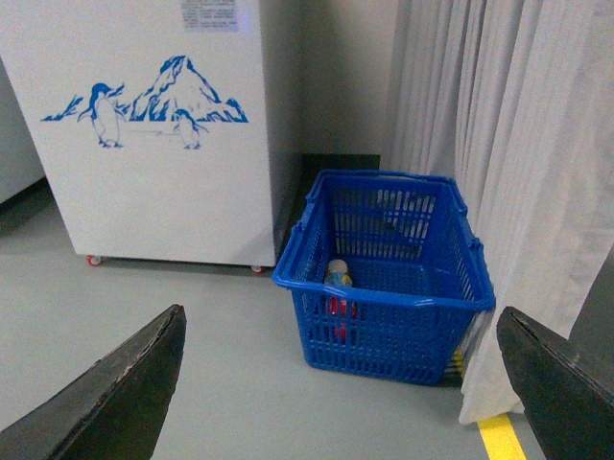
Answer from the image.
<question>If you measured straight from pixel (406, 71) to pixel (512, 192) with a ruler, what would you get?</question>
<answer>21.7in</answer>
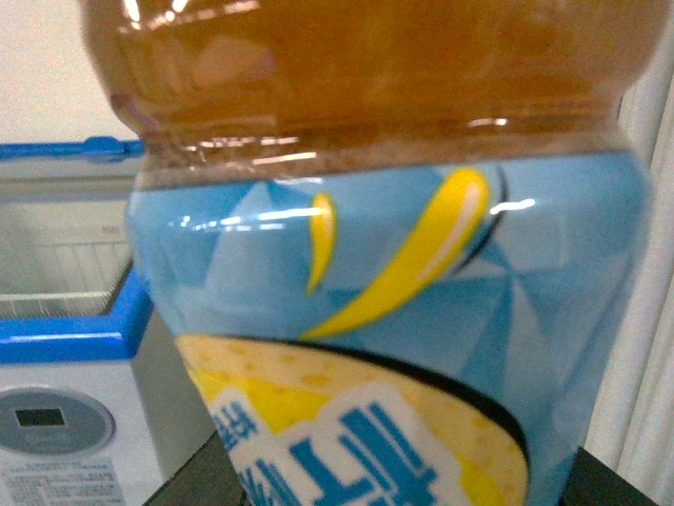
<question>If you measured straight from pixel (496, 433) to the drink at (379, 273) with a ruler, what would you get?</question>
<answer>3.0in</answer>
